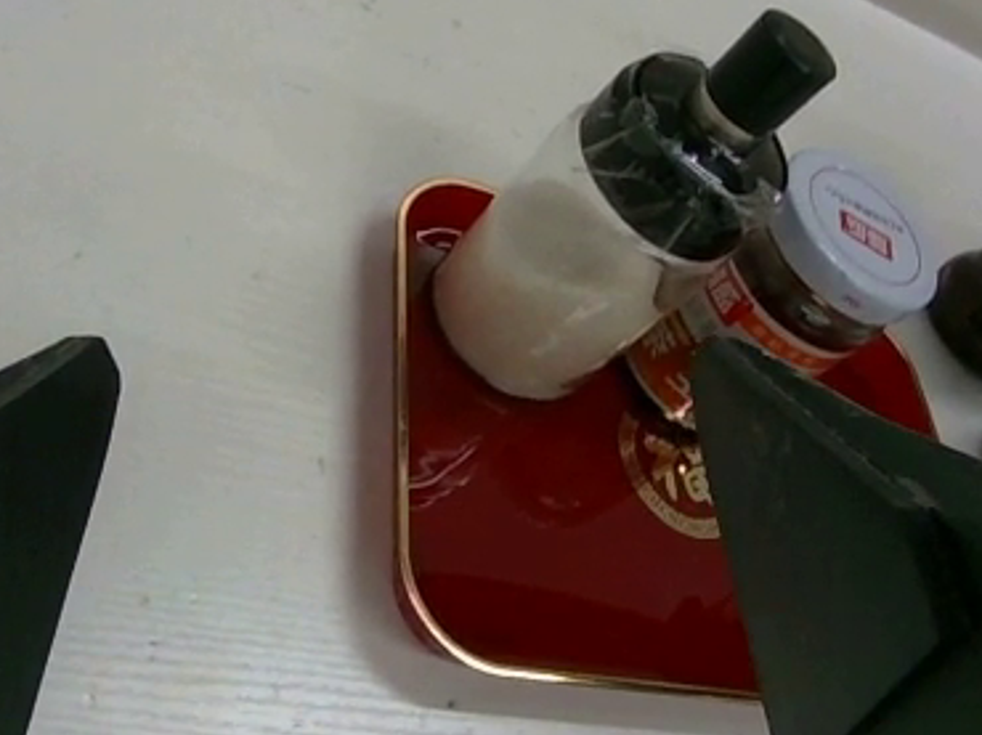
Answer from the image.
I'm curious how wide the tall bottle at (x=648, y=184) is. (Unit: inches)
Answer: 2.3 inches
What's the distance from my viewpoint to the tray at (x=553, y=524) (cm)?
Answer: 32.2 centimeters
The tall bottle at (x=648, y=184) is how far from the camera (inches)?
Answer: 10.7 inches
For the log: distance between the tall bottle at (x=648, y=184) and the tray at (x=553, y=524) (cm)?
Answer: 11.6 centimeters
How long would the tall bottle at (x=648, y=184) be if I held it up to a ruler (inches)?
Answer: 5.7 inches
